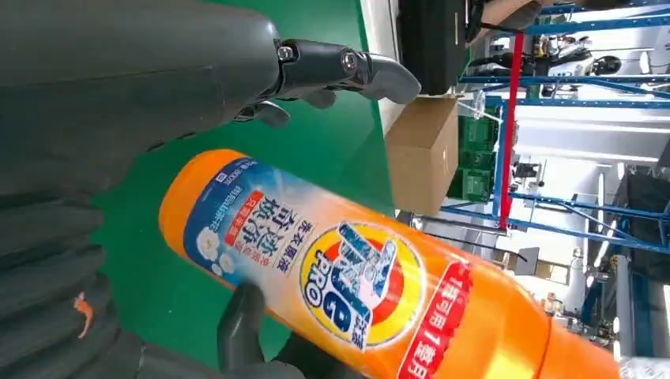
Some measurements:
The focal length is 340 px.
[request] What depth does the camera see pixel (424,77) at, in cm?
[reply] 78.8 centimeters.
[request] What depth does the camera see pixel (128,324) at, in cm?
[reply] 31.8 centimeters.
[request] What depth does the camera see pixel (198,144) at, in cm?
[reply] 36.4 centimeters.
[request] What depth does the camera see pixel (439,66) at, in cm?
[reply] 77.1 centimeters.
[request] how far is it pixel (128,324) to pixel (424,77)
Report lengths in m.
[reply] 0.731 meters.
